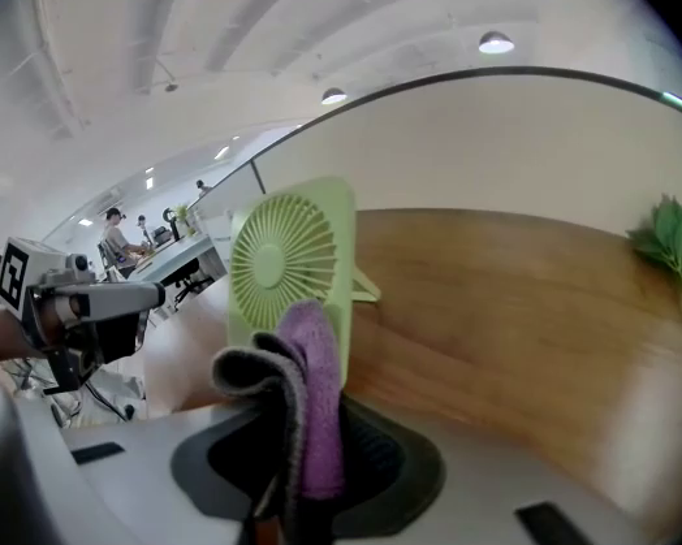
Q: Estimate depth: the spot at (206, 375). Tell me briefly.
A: Looks like 17.3cm.
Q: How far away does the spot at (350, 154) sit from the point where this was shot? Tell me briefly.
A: The depth is 46.7cm.
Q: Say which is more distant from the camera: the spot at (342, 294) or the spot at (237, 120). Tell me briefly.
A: My answer is the spot at (237, 120).
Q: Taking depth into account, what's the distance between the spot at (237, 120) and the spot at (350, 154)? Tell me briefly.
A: Just about 442.3cm.
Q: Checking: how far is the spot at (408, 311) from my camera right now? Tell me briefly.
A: 19.2cm or so.
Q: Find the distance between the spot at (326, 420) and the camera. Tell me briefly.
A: Maybe 7.8cm.
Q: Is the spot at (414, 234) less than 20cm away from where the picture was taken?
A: No.
